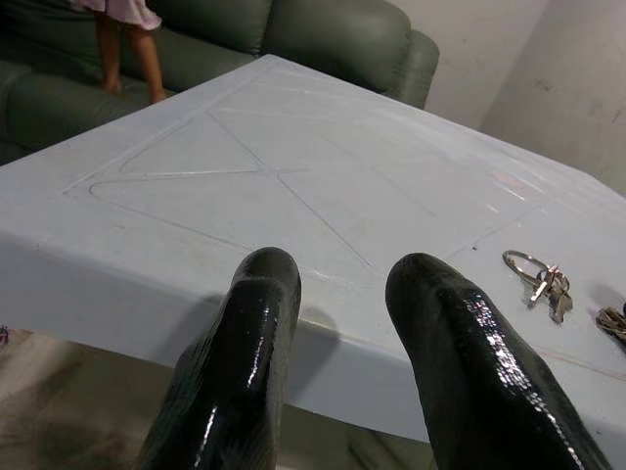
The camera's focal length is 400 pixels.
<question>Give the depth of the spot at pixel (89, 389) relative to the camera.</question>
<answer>~0.869 metres</answer>
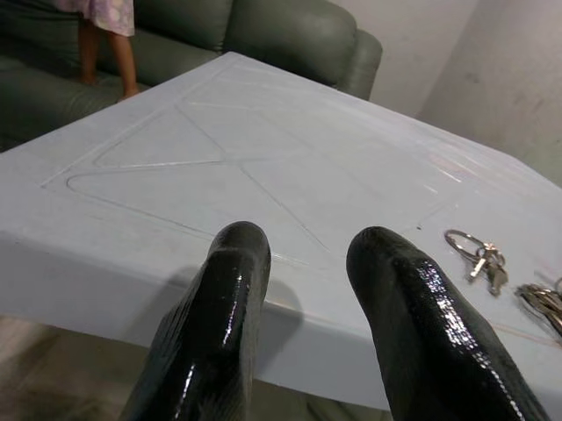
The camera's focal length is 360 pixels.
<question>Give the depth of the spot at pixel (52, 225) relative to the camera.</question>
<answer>~0.128 metres</answer>
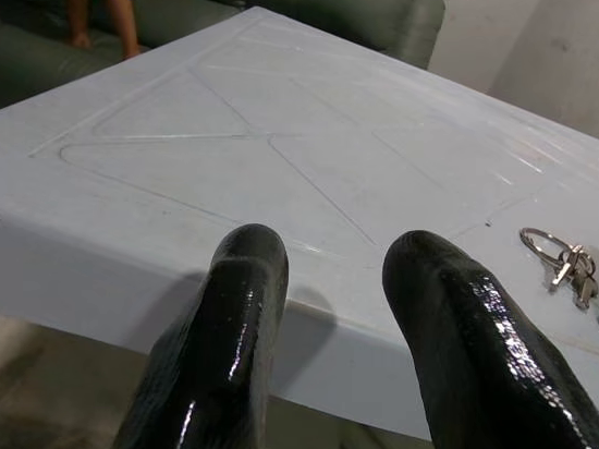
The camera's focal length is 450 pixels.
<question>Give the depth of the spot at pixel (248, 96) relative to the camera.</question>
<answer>~0.305 metres</answer>
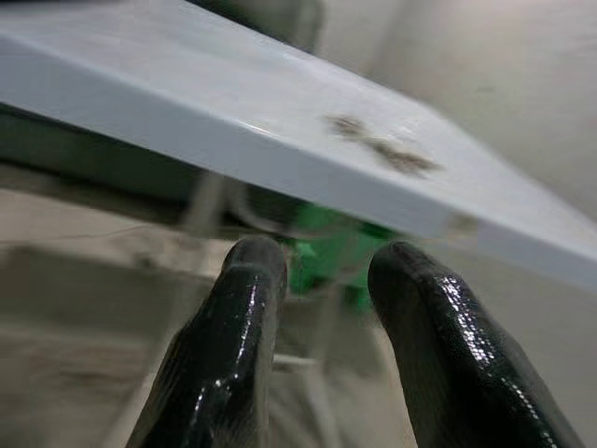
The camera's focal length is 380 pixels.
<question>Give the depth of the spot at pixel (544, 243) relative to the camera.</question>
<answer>~0.368 metres</answer>
